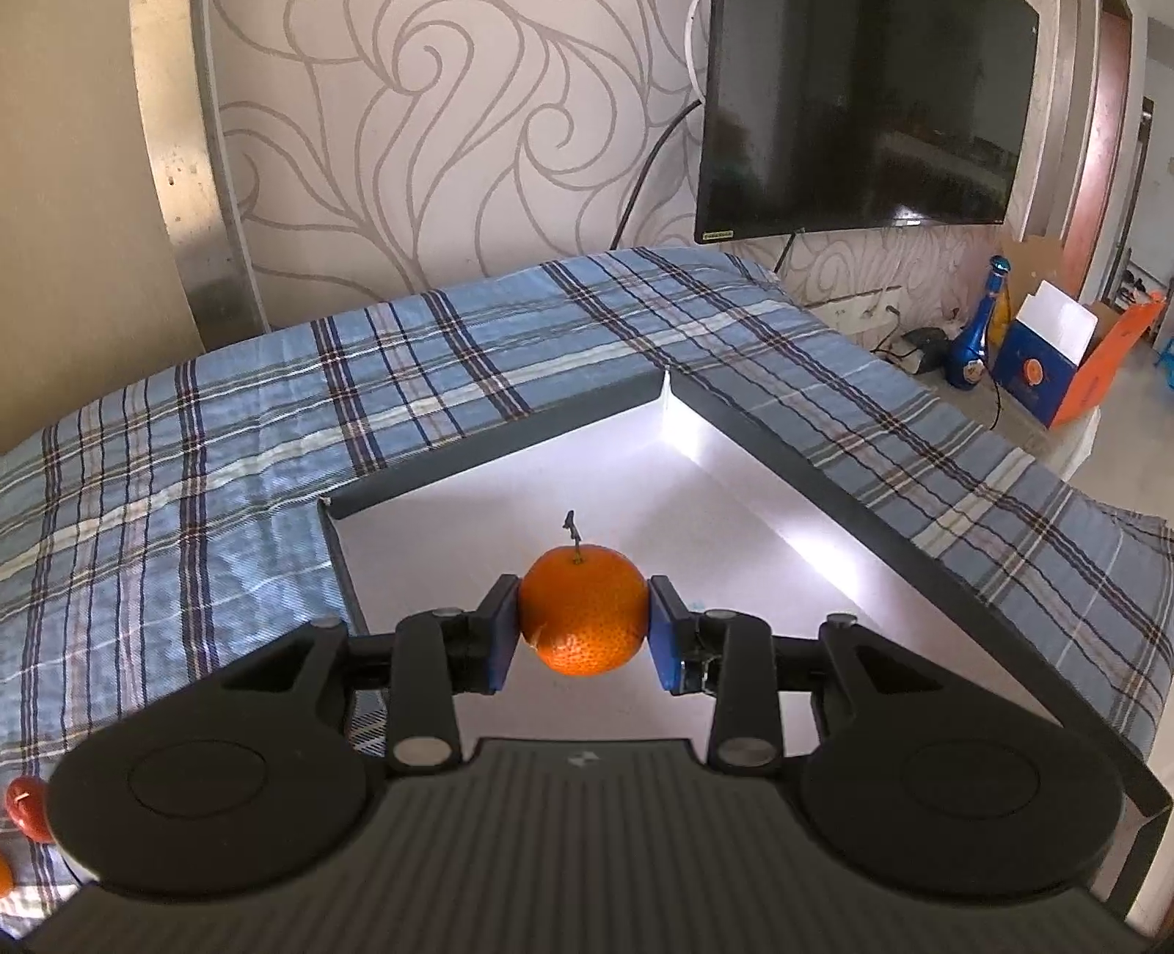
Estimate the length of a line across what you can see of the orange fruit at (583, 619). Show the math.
Real span ≈ 3.4 cm
Endpoints: (583, 545), (583, 675)
Span in pixels = 675 − 545 = 130 px
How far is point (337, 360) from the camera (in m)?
0.337
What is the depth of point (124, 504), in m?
0.242
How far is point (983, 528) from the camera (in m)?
0.228
